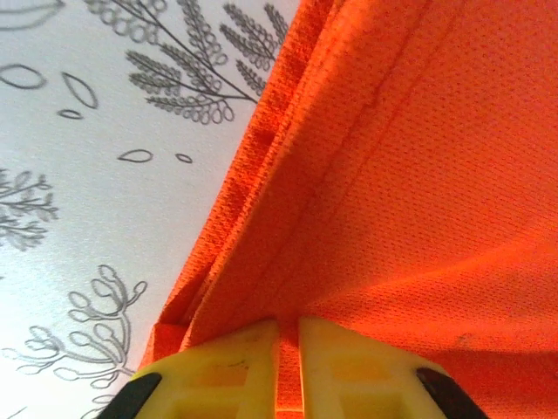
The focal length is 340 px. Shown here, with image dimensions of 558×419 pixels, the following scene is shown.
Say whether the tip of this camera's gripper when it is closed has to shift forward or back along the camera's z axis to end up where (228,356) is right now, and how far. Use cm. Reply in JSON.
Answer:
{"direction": "back", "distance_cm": 2.3}

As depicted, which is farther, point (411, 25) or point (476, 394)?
point (476, 394)

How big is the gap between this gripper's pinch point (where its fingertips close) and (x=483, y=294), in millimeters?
61

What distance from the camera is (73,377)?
82 millimetres

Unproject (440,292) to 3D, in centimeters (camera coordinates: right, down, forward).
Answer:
(4.6, 2.4, 9.9)

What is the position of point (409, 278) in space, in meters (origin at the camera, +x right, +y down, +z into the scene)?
(0.035, 0.019, 0.093)

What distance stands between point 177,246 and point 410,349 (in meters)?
0.082

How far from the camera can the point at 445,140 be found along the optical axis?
0.077 m

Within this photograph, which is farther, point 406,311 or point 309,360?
point 406,311

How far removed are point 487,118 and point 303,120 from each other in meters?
0.044

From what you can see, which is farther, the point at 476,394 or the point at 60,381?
the point at 476,394

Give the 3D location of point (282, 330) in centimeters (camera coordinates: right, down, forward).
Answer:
(0.0, 3.1, 8.9)

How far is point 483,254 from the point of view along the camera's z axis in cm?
9.7

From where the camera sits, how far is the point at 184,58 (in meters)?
0.062

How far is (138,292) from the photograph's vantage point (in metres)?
0.078

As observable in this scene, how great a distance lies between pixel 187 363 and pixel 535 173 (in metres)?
0.096

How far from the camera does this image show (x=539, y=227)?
9.6cm

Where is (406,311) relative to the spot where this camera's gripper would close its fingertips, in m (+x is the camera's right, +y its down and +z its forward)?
(0.034, -0.005, 0.005)

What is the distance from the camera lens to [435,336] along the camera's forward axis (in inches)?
4.29

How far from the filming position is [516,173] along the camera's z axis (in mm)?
86

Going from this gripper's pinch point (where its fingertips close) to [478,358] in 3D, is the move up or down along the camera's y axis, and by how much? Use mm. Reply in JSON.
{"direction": "down", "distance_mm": 19}

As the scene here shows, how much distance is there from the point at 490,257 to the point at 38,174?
11.4cm

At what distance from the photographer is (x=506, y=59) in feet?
0.237

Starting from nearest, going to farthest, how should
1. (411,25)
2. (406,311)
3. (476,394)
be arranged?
(411,25) → (406,311) → (476,394)

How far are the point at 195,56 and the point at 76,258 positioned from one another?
0.048 meters

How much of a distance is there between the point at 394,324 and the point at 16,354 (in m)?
0.096

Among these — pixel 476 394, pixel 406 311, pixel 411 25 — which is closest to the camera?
pixel 411 25
